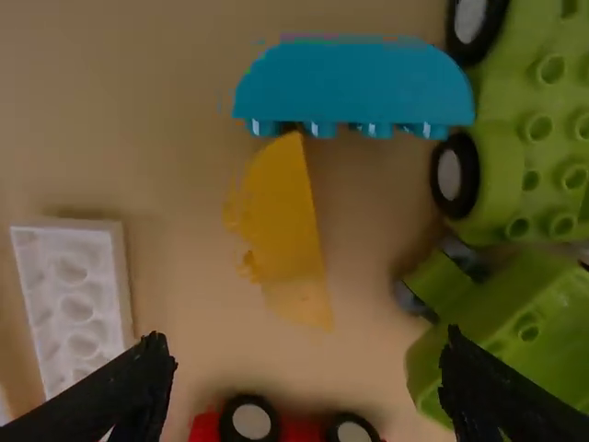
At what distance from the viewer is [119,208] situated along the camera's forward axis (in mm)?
133

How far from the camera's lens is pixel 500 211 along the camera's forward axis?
11.4 cm

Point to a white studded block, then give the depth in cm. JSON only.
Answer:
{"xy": [75, 298], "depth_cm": 13.6}

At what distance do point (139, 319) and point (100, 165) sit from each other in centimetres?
6.6

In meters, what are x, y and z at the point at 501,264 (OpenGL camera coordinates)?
(0.075, -0.015, -0.134)

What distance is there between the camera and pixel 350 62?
0.308 ft

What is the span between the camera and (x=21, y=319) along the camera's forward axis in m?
0.146

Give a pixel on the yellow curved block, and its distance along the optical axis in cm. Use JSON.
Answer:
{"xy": [290, 231], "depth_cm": 11.2}

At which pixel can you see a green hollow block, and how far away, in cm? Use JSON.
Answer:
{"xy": [506, 336], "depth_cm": 11.1}

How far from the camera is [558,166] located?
112 mm

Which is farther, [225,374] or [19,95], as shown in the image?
[225,374]

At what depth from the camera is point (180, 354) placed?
0.158 metres

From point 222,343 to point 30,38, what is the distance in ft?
0.426

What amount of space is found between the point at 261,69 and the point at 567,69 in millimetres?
86

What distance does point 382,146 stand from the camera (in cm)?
13.3

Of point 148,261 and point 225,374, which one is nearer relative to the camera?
point 148,261

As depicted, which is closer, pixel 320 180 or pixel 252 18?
pixel 252 18

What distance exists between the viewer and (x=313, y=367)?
0.166m

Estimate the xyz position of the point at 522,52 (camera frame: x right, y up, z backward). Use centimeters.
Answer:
(6.1, 4.8, -9.9)

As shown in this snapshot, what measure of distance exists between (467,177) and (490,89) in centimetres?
2.6

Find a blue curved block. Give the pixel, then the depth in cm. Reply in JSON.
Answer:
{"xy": [354, 87], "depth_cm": 9.6}
